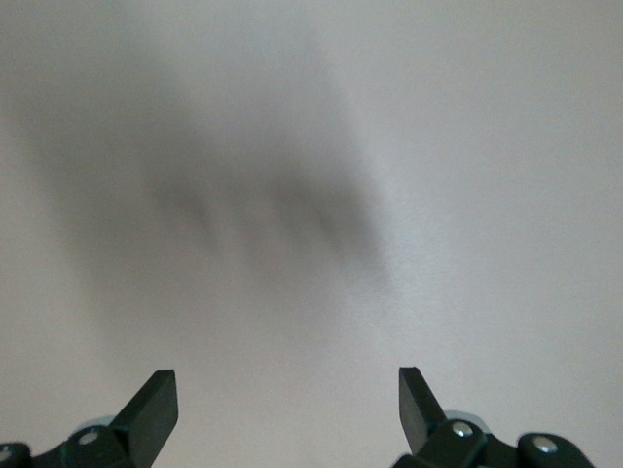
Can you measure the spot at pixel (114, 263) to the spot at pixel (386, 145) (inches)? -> around 9.9 inches
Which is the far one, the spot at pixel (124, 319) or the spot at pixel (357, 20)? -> the spot at pixel (124, 319)
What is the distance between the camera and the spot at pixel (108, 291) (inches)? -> around 12.9 inches
